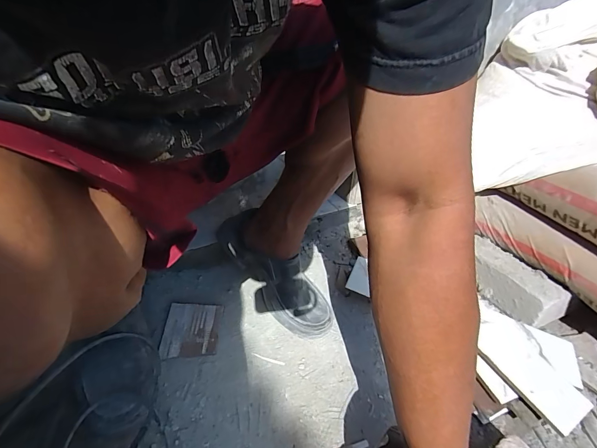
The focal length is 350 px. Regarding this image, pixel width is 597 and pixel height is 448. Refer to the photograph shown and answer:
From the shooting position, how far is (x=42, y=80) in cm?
18.4

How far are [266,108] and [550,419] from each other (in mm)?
587

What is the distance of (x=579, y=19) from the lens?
0.76m

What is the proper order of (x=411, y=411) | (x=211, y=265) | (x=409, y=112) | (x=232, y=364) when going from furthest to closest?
(x=211, y=265) → (x=232, y=364) → (x=411, y=411) → (x=409, y=112)

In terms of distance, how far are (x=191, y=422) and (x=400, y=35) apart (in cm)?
53.2

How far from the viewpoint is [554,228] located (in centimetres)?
65.1

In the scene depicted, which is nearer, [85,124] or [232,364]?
[85,124]

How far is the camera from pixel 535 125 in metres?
0.67

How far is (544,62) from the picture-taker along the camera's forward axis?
661mm

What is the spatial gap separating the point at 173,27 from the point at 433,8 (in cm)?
14.1

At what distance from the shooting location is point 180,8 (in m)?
0.18

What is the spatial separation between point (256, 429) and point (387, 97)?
1.559 ft

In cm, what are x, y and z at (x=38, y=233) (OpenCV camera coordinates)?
(-10.8, 0.4, 14.5)

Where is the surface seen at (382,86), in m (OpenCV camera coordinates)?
(0.054, -0.088, 0.224)

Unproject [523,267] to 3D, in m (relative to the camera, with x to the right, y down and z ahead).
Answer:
(0.452, 0.088, 0.700)

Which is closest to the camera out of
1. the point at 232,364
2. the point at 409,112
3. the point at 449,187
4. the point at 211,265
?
the point at 409,112

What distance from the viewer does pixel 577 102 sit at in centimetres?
67.2

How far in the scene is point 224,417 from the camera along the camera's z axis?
0.50 m

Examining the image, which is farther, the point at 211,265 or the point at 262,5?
the point at 211,265

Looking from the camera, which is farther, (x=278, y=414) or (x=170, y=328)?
(x=170, y=328)

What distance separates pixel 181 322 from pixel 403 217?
0.46 m

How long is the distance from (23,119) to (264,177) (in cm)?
70.6

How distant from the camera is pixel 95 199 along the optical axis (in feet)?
0.67
